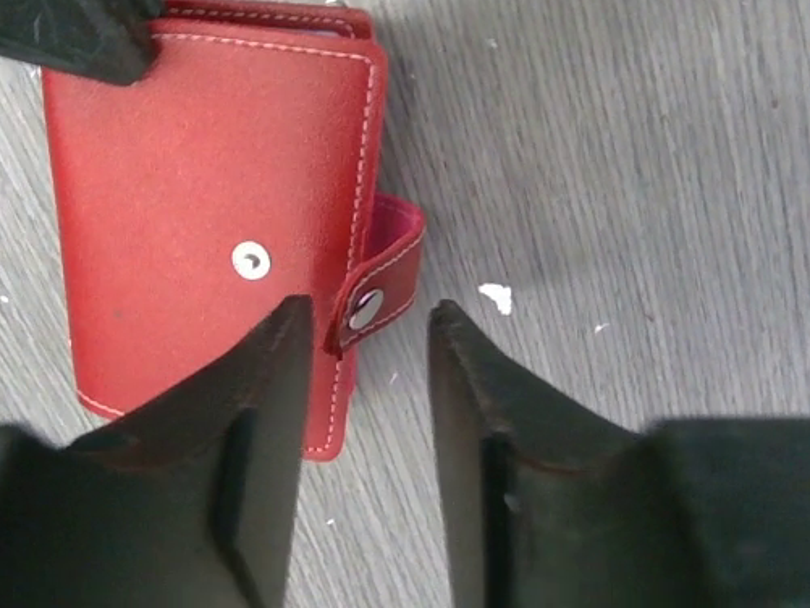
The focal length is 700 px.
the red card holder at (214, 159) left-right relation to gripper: left
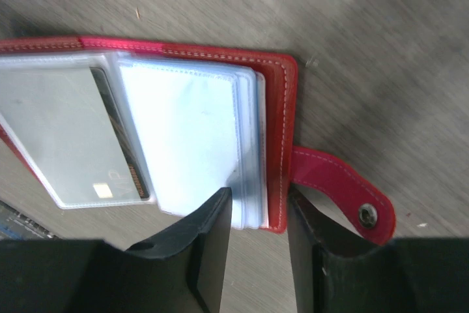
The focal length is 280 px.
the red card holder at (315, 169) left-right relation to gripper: right
